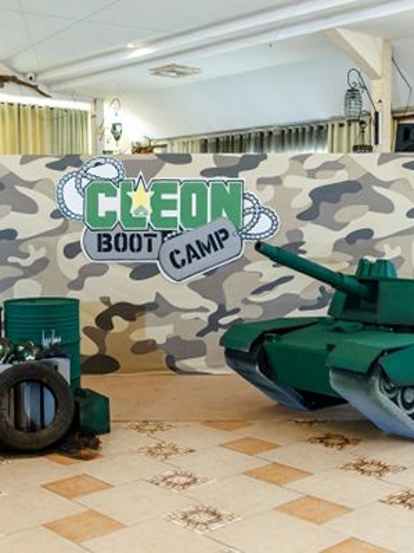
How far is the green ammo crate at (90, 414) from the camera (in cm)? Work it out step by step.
Opposite edges: (92, 390), (92, 434)
Physical size ≈ 25.5 cm
Size in the image = 434 - 390 = 44 px
Focal length ≈ 830 px
Distance from the camera = focal length × physical size / size in the image = 830 × 25.5 / 44 = 481.0 cm
